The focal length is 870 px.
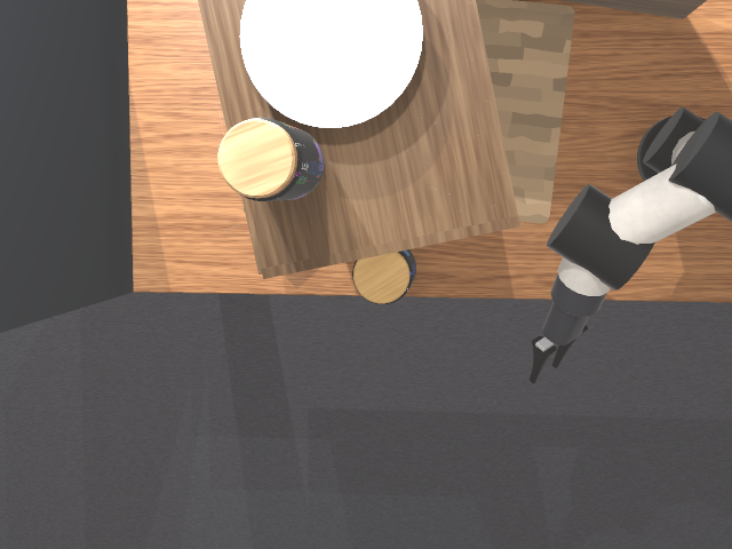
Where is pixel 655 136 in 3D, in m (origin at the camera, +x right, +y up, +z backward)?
(0.435, 0.207, -1.293)

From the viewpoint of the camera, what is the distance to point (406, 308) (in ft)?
6.725

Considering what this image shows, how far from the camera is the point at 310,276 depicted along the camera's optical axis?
4.618ft

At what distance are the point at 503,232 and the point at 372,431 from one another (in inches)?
34.29

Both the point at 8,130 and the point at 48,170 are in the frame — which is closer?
the point at 8,130

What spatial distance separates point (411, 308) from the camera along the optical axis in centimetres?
204.9

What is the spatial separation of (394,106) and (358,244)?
13.5cm

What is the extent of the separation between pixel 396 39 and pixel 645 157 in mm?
594

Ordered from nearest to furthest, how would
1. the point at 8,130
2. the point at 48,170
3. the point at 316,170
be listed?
the point at 316,170 → the point at 8,130 → the point at 48,170

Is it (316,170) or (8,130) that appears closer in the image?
(316,170)

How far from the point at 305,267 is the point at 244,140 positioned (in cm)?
18.0

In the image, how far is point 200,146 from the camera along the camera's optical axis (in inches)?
55.42

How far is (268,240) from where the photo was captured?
2.782 ft

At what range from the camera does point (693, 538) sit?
6.646ft

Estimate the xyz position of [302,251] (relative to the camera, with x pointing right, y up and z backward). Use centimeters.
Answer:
(-6.2, 2.3, -84.5)

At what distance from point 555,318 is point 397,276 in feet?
0.775

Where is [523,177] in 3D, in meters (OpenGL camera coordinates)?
(0.246, 0.151, -1.353)

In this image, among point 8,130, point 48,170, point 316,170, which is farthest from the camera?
point 48,170

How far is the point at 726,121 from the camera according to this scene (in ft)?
3.196

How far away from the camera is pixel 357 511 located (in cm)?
211.1

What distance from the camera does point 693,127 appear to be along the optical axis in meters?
1.193

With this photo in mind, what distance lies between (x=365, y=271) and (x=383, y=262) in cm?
3.0
